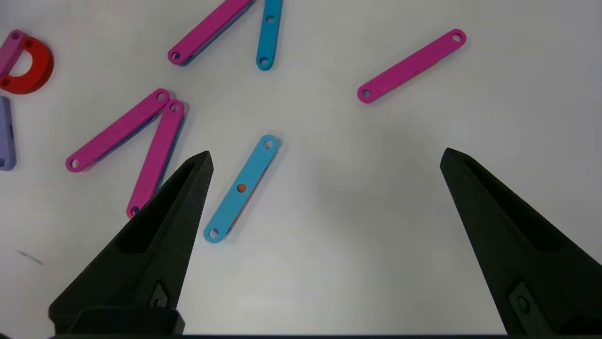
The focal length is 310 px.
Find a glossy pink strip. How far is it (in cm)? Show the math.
Position in the image: (147, 108)
Edge pixels: (68, 170), (168, 93)
Size in pixels = sqrt((168 - 68)^2 + (170 - 93)^2) = 126 px
True size: about 13.0 cm
Depth = focal length * true size / size in pixels = 310 * 13.0 / 126 = 32.0 cm
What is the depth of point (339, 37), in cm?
33.4
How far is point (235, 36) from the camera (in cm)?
34.1
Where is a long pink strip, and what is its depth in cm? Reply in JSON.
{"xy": [163, 139], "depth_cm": 31.2}
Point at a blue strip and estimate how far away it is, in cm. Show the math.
Position in the image: (228, 210)
Edge pixels: (209, 241), (274, 137)
Size in pixels = sqrt((274 - 209)^2 + (241 - 137)^2) = 123 px
True size: about 11.9 cm
Depth = focal length * true size / size in pixels = 310 * 11.9 / 123 = 30.0 cm
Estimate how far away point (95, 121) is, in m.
0.332
